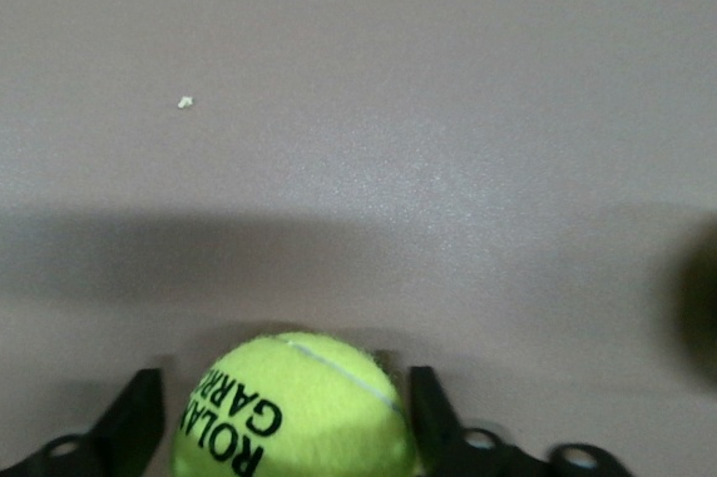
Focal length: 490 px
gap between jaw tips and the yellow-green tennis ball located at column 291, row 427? about 56mm
